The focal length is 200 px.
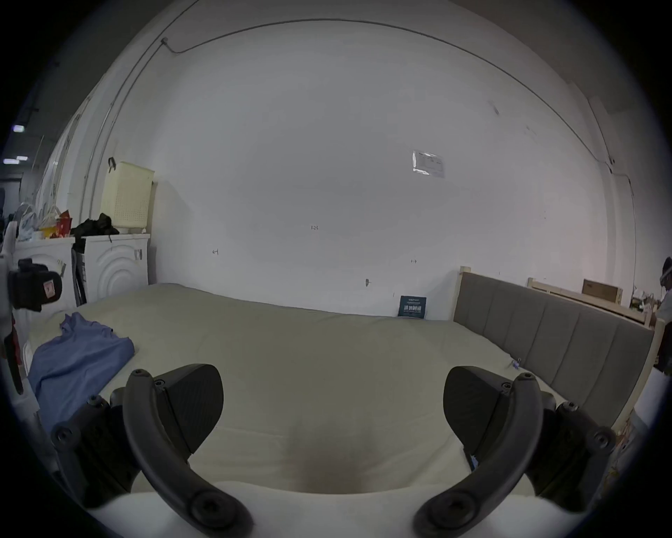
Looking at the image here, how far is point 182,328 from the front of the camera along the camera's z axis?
1.967 ft

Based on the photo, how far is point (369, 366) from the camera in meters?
0.582

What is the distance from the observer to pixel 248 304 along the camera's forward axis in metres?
1.018

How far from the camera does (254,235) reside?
1117 mm

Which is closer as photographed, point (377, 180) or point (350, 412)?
point (350, 412)

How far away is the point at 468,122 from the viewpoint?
1031mm

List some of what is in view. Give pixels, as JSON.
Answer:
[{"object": "grey padded headboard", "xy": [553, 336]}, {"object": "shirt", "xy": [77, 359]}]

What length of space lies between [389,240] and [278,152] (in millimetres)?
875

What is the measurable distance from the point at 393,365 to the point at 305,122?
1.391 metres

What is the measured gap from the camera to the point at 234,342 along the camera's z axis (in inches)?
23.84

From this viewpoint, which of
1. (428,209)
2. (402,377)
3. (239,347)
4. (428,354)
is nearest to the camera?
(402,377)

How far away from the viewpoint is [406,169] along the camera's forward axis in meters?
1.082

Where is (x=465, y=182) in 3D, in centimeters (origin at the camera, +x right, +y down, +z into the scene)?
(88.1, -59.4, 108.9)

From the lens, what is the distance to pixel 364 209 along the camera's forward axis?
1108 mm

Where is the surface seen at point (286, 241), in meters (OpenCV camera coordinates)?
(-0.289, -0.164, 1.122)

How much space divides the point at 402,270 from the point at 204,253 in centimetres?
127.1

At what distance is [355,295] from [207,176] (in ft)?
4.130

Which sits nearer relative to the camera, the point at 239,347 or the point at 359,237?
the point at 239,347
